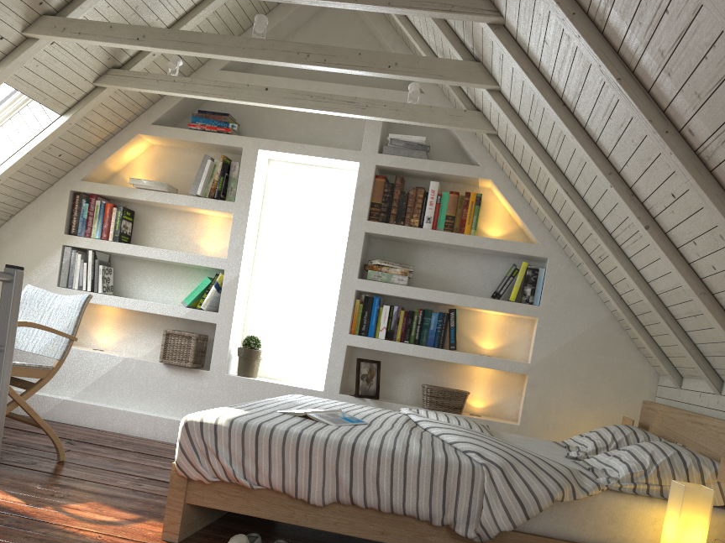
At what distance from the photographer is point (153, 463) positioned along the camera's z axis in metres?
3.62

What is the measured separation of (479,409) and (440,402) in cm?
31

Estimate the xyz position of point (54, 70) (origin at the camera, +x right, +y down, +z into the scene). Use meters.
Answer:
(-1.50, -0.96, 3.81)

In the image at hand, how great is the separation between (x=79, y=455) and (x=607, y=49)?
2.96 metres

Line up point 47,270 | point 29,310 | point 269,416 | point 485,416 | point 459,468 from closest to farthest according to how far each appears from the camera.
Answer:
point 459,468
point 269,416
point 29,310
point 485,416
point 47,270

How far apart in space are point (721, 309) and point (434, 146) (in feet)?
7.92

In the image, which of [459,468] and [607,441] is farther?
[607,441]

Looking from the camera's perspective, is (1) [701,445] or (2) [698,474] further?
(1) [701,445]

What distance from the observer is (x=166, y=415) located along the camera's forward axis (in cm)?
436

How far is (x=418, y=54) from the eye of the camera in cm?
423

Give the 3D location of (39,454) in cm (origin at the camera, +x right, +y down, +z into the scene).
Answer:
(-153, 86, 344)

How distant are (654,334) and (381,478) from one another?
1790mm

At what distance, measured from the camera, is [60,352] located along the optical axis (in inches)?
133

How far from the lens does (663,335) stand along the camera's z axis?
10.8ft

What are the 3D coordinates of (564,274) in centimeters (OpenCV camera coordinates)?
(111, 2, 409)

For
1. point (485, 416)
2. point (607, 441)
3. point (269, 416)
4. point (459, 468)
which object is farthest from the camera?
point (485, 416)

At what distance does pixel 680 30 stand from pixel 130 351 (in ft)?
12.7

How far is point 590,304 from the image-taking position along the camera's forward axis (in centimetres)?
404

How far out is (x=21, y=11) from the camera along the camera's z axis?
3387 millimetres

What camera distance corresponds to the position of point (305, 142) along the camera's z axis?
4.62 meters

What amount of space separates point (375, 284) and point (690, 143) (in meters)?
2.55

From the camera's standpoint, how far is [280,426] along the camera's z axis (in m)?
2.43

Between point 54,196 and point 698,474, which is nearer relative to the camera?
point 698,474
